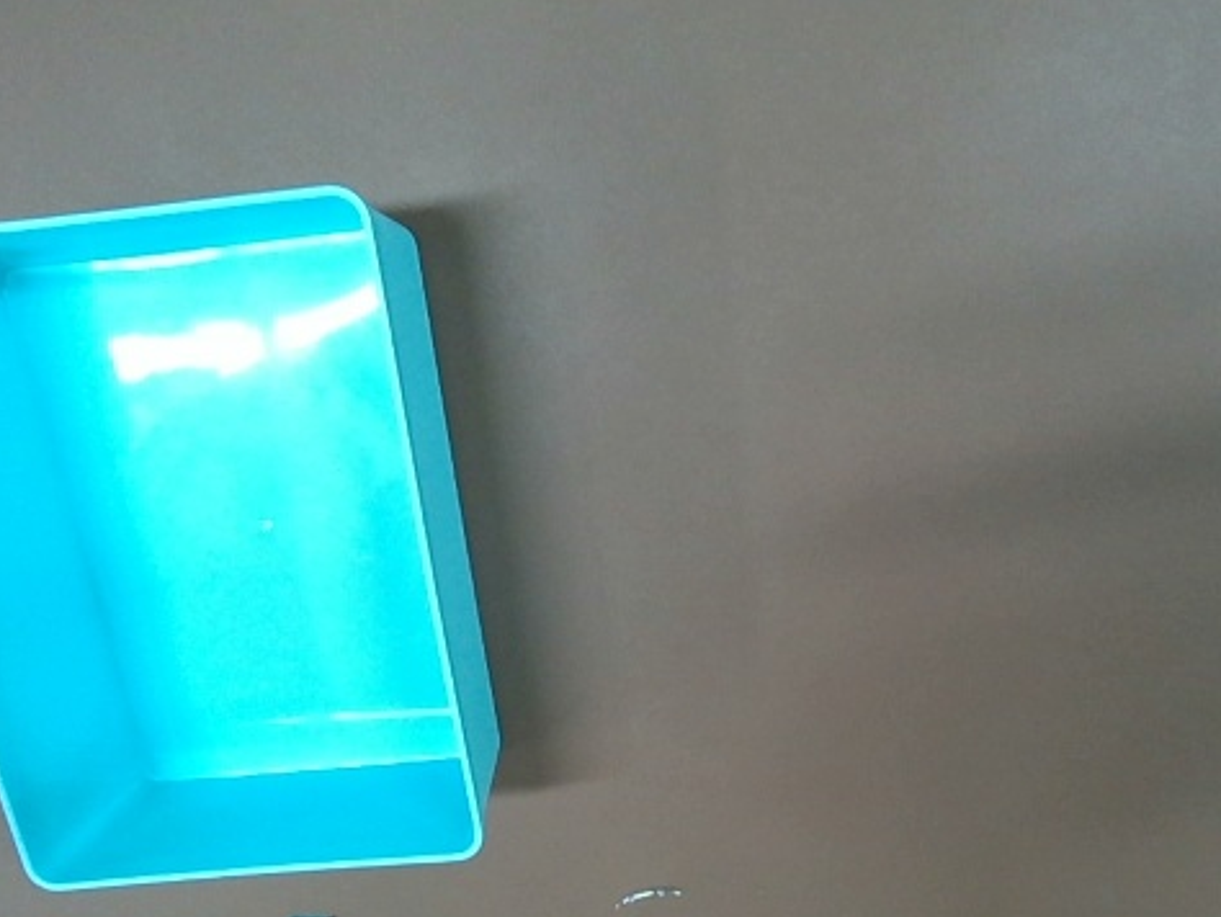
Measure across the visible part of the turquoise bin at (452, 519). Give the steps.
True span ≈ 32.7 cm
Edges: (143, 208), (215, 876)
Span in the image = √((215 - 143)² + (876 - 208)²) = 672 px
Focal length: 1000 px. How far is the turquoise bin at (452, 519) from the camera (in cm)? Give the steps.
Distance from the camera = focal length × true span / span in the image = 1000 × 32.7 / 672 = 48.7 cm
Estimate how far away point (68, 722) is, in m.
0.545
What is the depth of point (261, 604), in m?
0.575
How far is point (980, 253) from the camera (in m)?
0.512
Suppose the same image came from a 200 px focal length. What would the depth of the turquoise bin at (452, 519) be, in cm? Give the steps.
Distance from the camera = focal length × true span / span in the image = 200 × 32.7 / 672 = 9.7 cm
